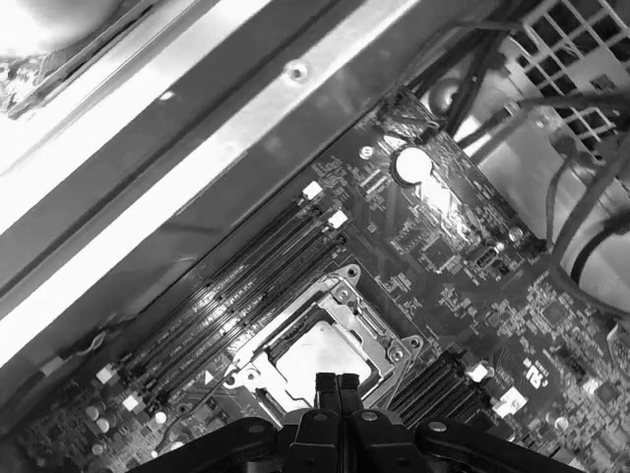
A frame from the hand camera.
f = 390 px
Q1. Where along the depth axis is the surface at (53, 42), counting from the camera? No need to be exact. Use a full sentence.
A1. The range from the camera to the surface at (53, 42) is 23 centimetres.

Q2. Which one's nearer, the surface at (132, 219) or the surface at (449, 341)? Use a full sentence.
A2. Between the surface at (132, 219) and the surface at (449, 341), the one that comes first in depth is the surface at (132, 219).

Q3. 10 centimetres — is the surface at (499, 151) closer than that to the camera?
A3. No

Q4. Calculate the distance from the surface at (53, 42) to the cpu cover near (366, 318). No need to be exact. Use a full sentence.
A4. The straight-line distance between the surface at (53, 42) and the cpu cover near (366, 318) is 24 centimetres.

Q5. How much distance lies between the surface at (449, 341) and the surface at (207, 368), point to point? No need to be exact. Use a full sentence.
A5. Taking depth into account, the surface at (449, 341) and the surface at (207, 368) are 14 centimetres apart.

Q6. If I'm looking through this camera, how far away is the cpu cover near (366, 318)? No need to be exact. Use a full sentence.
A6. The depth of the cpu cover near (366, 318) is 22 centimetres.

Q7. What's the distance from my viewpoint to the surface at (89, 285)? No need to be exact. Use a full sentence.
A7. The photo places the surface at (89, 285) at a depth of 8 centimetres.

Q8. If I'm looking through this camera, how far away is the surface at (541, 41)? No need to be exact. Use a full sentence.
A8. The camera depth at the surface at (541, 41) is 21 centimetres.

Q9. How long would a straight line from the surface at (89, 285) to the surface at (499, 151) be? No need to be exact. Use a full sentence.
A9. The vector from the surface at (89, 285) to the surface at (499, 151) has a length of 24 centimetres.

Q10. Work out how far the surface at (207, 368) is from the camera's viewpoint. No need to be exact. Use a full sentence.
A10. The z-distance from the camera to the surface at (207, 368) is 22 centimetres.

